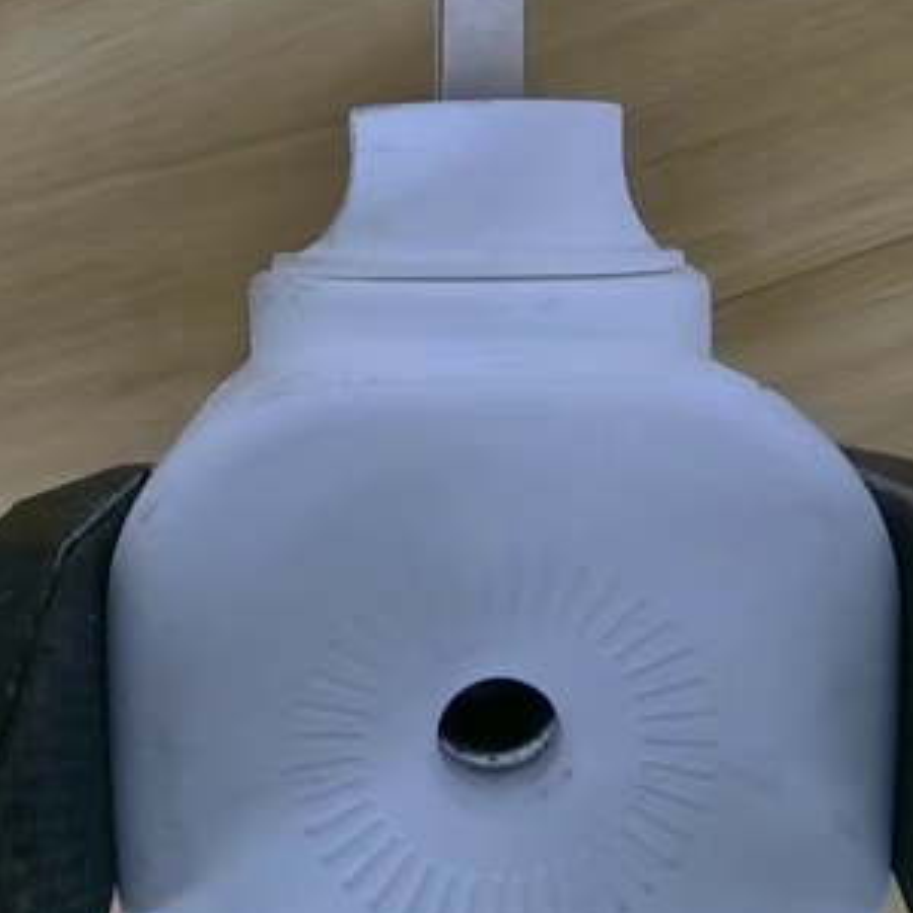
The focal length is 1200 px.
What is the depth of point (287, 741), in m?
0.082
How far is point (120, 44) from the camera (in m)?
0.116
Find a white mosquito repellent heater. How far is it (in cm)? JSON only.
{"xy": [500, 707], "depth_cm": 8.8}
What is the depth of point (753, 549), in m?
0.080
